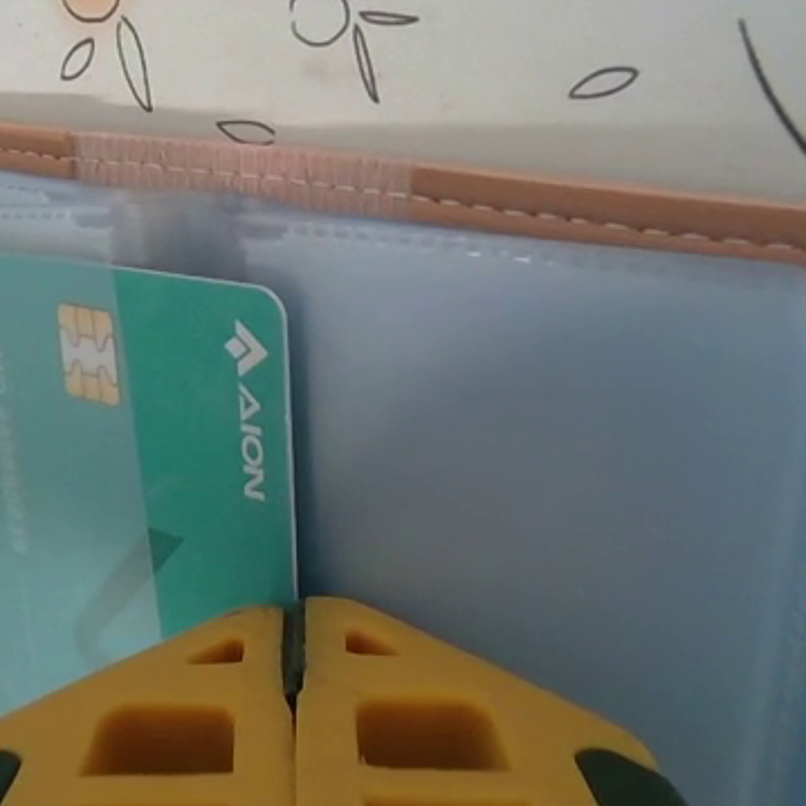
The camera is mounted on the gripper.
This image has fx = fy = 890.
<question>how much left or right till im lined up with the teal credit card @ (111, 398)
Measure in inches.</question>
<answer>left: 0.8 inches</answer>
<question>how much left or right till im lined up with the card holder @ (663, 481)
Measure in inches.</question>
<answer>right: 1.3 inches</answer>
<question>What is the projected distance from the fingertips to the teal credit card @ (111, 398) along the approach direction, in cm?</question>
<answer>1.9 centimetres</answer>
